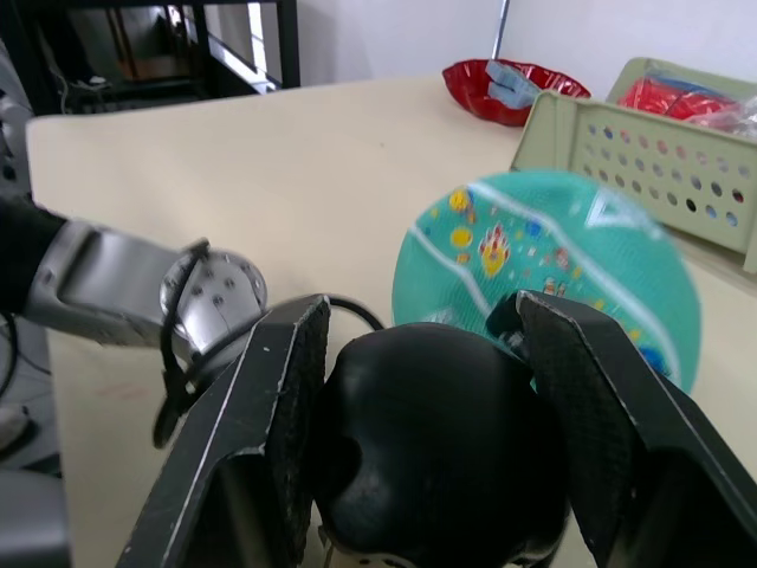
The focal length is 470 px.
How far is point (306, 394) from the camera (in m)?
0.08
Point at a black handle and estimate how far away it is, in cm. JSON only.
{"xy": [425, 437], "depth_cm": 6.9}
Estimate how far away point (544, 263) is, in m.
0.25
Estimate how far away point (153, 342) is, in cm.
26.7
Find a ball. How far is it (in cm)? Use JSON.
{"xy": [557, 262], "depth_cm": 24.0}
